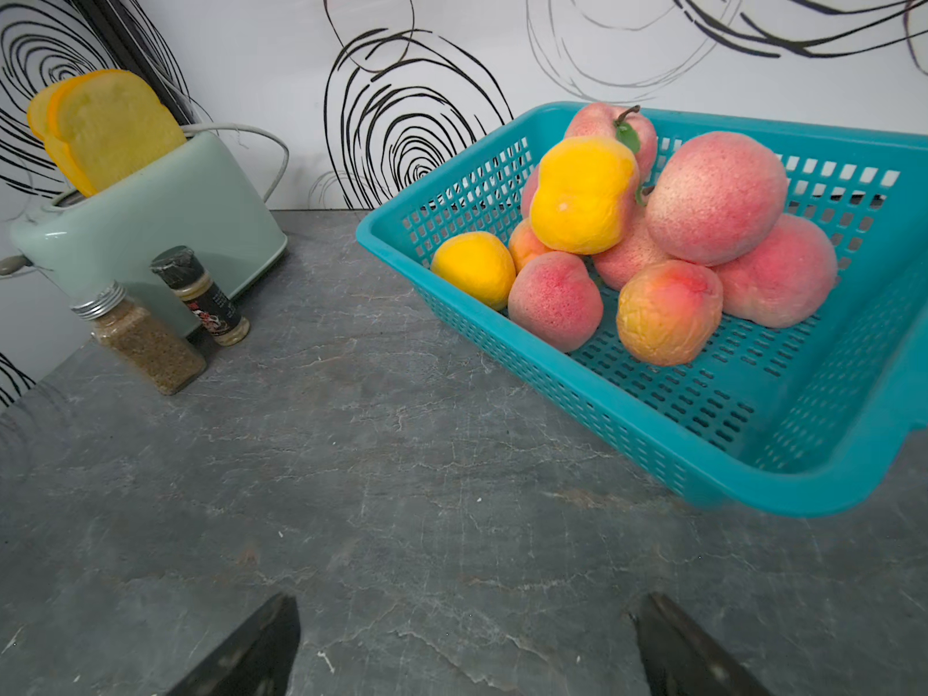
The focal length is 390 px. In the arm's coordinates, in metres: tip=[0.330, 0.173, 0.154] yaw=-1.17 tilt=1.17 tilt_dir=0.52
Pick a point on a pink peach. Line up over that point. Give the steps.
Pink peach: pixel (780, 281)
Spot straight below the gripper: (547, 634)
Offset right in the image ≈ 0.176 m
Offset up in the image ≈ 0.170 m
Image right, in the arm's axes = (cos(yaw), sin(yaw)) = (cos(-1.17), sin(-1.17)) = (0.390, -0.921)
Image up, in the arm's axes = (-sin(yaw), cos(yaw)) = (0.921, 0.390)
Move = offset right × image right + offset up × image up = 0.176 × (0.390, -0.921) + 0.170 × (0.921, 0.390) = (0.225, -0.096) m
Target = tip + move = (0.330, 0.173) + (0.225, -0.096) = (0.555, 0.077) m
Length of the move = √(0.225² + (-0.096)²) = 0.245 m
Lined up to begin with (within 0.02 m)? 0.245 ≥ 0.02, so no
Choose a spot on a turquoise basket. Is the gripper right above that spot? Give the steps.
Turquoise basket: pixel (765, 428)
Spot straight below the gripper: (547, 634)
Offset right in the image ≈ 0.150 m
Offset up in the image ≈ 0.099 m
Image right, in the arm's axes = (cos(yaw), sin(yaw)) = (cos(-1.17), sin(-1.17)) = (0.390, -0.921)
Image up, in the arm's axes = (-sin(yaw), cos(yaw)) = (0.921, 0.390)
Move = offset right × image right + offset up × image up = 0.150 × (0.390, -0.921) + 0.099 × (0.921, 0.390) = (0.150, -0.100) m
Target = tip + move = (0.330, 0.173) + (0.150, -0.100) = (0.480, 0.073) m
Length of the move = √(0.150² + (-0.100)²) = 0.180 m
Lined up (within 0.02 m)? 0.180 ≥ 0.02, so no
